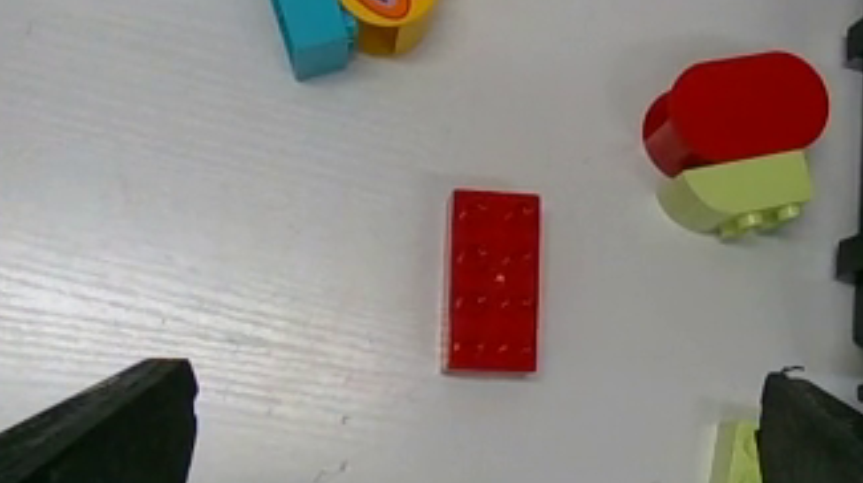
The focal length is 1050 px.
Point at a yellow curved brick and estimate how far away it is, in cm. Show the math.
Location: (728, 200)
Opposite edges: (667, 212), (811, 185)
Size in pixels = √((811 - 667)² + (212 - 185)²) = 147 px
Real size ≈ 5.2 cm
Depth = focal length × real size / size in pixels = 1050 × 5.2 / 147 = 37.1 cm
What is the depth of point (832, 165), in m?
0.414
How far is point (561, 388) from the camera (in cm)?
38.0
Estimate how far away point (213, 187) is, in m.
0.368
